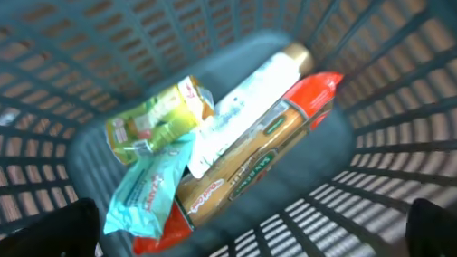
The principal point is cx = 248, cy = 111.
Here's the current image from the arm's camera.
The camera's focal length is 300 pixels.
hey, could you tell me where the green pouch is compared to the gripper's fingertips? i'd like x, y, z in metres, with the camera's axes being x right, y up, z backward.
[-0.118, 0.023, -0.272]
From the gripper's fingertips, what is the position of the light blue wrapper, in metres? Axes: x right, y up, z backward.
[-0.115, -0.051, -0.230]
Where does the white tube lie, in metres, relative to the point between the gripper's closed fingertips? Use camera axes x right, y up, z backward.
[0.000, 0.040, -0.277]
